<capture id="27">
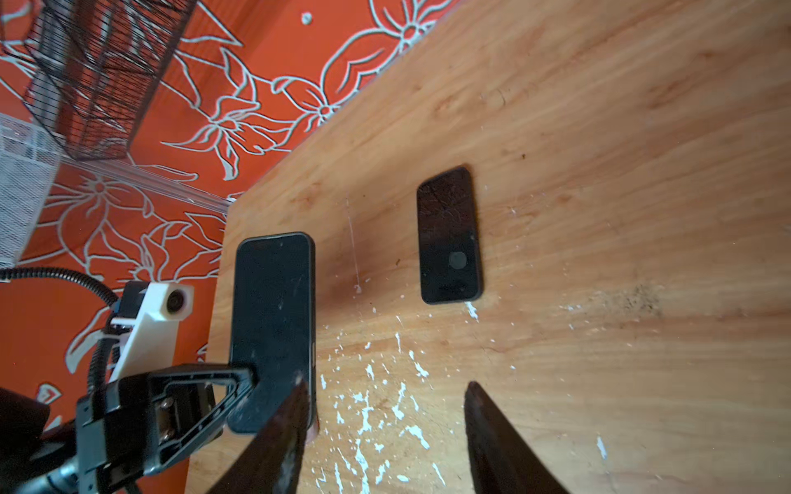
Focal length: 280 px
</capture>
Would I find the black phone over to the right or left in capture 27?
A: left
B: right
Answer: A
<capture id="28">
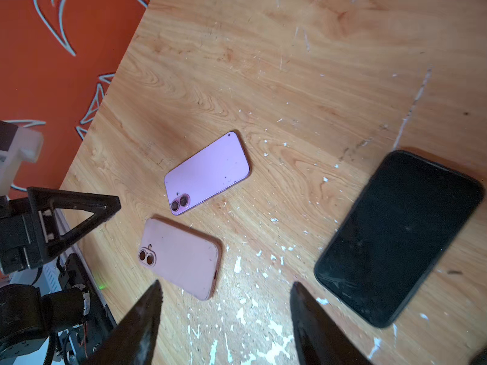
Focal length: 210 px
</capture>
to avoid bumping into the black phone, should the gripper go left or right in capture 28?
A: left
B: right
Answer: A
